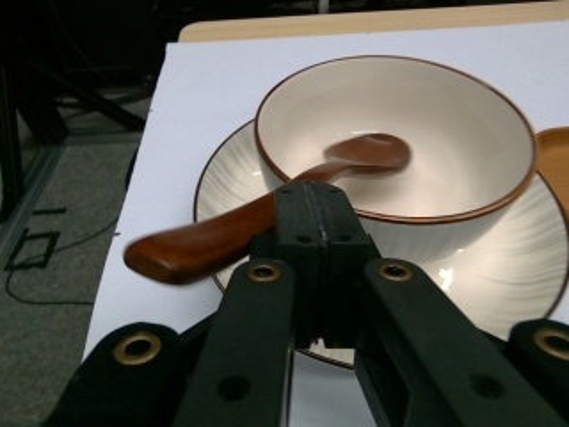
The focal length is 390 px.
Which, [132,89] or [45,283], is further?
[132,89]

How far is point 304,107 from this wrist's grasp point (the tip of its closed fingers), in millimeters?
108

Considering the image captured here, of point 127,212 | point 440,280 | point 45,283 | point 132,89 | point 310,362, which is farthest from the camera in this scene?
point 132,89

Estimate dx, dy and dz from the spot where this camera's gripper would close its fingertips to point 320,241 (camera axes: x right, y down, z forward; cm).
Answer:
(-0.1, 0.4, -2.5)

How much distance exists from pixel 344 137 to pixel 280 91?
0.050 m

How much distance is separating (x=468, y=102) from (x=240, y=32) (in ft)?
1.078

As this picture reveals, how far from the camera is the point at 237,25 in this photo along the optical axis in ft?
1.494

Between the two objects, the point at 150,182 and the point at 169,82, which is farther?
the point at 169,82

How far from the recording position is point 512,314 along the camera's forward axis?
165 millimetres

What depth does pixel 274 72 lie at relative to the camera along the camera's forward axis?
0.339m

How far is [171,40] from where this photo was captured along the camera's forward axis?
1569 millimetres

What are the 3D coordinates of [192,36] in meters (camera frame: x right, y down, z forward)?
(-0.106, -0.204, 0.443)

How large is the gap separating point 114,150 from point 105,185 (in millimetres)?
175

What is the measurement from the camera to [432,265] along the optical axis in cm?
19.8

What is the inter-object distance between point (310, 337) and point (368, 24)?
439mm

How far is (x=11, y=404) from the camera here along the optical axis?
76.4 cm

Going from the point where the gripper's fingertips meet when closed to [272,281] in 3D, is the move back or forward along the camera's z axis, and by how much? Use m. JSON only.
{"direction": "back", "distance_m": 0.039}

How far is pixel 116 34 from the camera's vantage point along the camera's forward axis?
53.43 inches

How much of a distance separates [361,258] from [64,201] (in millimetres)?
1257

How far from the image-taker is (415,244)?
139 mm

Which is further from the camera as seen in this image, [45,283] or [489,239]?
[45,283]

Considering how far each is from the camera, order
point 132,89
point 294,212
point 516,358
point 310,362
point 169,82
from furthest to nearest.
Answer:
point 132,89 → point 169,82 → point 310,362 → point 294,212 → point 516,358

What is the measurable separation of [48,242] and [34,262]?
0.218 feet

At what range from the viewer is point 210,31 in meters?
0.449

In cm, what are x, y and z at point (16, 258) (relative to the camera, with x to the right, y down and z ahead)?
(-70.7, 12.0, 100.6)

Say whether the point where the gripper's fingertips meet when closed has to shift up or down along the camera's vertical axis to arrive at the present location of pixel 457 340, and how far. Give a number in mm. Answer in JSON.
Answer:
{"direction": "down", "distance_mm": 17}

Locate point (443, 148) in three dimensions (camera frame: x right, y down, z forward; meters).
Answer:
(0.083, -0.034, 0.201)
